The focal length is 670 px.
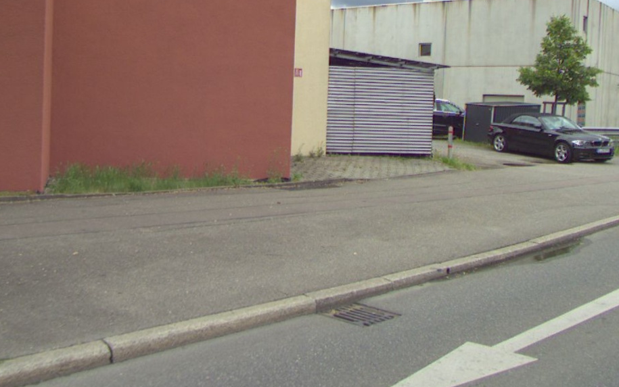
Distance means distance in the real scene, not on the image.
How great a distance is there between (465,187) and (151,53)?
6.22 meters

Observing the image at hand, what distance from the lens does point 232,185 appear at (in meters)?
11.0

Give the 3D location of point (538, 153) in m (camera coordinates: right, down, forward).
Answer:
(7.23, -1.29, 22.93)

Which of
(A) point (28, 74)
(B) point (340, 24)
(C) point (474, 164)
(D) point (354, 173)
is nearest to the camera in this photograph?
(A) point (28, 74)

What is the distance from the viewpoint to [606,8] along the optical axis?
128ft

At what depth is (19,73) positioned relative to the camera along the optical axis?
832cm

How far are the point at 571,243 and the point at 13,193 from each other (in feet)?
23.4

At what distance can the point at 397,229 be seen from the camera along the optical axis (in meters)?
8.57

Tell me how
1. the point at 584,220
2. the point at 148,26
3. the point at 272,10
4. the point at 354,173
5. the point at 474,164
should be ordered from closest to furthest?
1. the point at 584,220
2. the point at 148,26
3. the point at 272,10
4. the point at 354,173
5. the point at 474,164

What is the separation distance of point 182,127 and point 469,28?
30032 millimetres

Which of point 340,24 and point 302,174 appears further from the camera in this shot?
point 340,24

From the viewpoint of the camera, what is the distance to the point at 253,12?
38.6 ft

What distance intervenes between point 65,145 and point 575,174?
11.7 meters

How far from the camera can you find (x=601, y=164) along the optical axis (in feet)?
65.8

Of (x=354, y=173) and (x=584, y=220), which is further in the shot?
(x=354, y=173)

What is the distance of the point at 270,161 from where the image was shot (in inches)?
481

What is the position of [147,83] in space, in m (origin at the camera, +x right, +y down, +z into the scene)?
(-2.81, -1.82, 11.31)

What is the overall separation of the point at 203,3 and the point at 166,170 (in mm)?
2915

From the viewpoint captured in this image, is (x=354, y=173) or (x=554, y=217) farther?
(x=354, y=173)

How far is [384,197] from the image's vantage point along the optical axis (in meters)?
10.8

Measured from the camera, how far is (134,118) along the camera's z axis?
37.2ft

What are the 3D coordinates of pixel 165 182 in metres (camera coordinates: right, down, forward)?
(-2.24, -0.15, 10.27)

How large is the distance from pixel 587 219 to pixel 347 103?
710 centimetres
